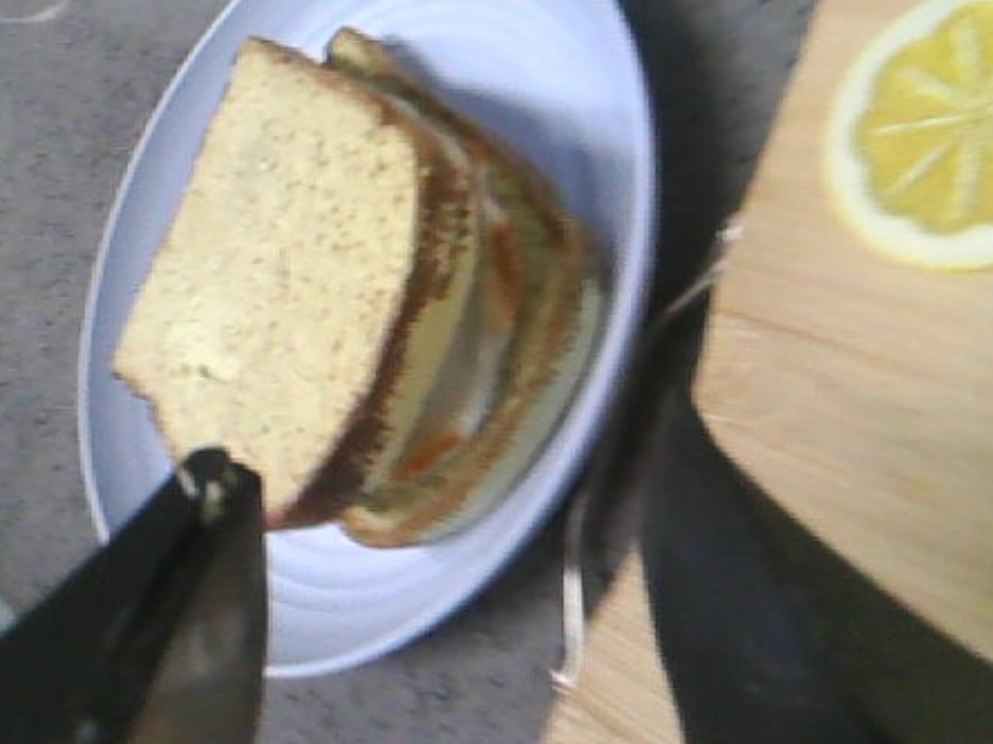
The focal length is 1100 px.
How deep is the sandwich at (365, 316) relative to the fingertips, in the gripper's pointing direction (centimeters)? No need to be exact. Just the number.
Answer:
13
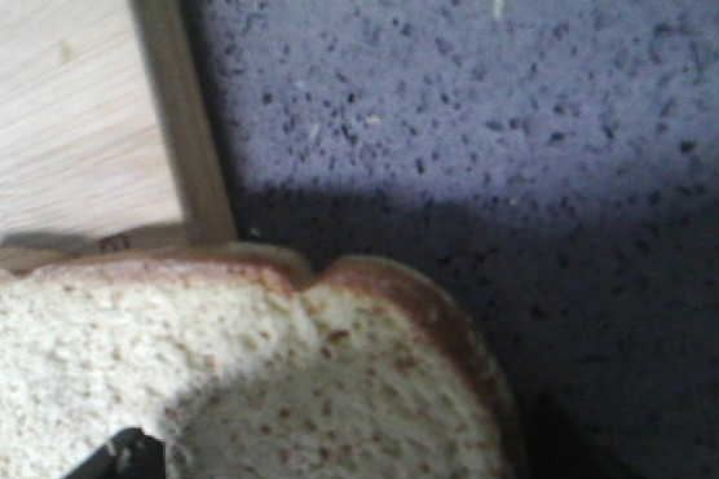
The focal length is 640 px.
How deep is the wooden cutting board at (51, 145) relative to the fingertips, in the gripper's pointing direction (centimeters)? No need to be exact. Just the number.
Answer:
6
